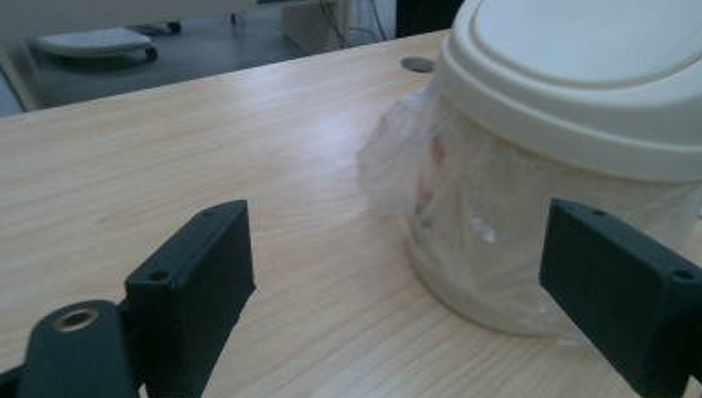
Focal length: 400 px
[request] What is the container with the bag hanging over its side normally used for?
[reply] It is normally used for holding trash until it is thrown out.
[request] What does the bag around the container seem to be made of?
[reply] Thin, see-through plastic
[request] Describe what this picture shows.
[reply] A pale bin with a plastic bag liner stands on a light wood-grain table, with two dark gripper jaws in the foreground.
[request] Can you tell how far the bin at (590, 91) is from the camera (cm)?
[reply] 13.5cm
[request] Where along the depth axis is the surface at (80, 9), counting from the camera (cm)?
[reply] 117.0cm
